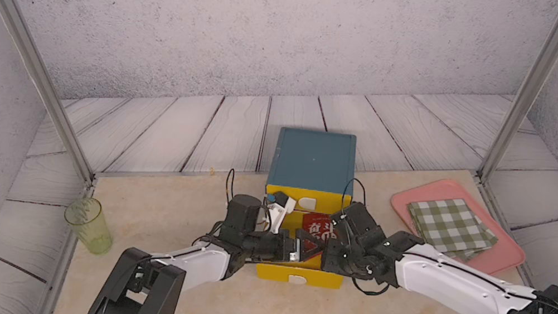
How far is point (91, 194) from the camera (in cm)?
120.6
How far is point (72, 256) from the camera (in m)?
1.066
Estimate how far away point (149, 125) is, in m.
1.149
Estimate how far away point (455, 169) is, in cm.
126.7
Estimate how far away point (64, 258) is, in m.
1.093
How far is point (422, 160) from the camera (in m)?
1.246
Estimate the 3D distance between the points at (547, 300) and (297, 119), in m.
0.772
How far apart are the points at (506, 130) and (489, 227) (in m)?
0.270
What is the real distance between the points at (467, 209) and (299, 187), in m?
0.527
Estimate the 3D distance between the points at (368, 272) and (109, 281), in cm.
38.4
